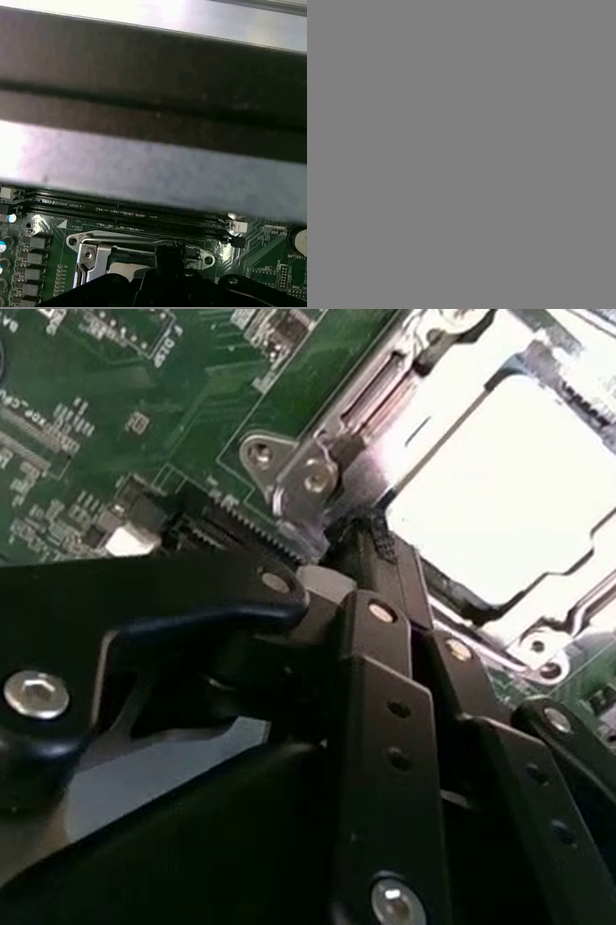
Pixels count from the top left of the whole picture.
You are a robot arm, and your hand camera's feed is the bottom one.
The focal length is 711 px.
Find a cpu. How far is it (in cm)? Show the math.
Position in the image: (517, 481)
Opposite edges: (446, 571), (582, 423)
Size in pixels = sqrt((582 - 446)^2 + (571 - 423)^2) = 201 px
Actual size: about 4.3 cm
Depth = focal length * actual size / size in pixels = 711 * 4.3 / 201 = 15.2 cm
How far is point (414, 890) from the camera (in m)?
0.068
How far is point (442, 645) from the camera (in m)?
0.126
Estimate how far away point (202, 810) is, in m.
0.075
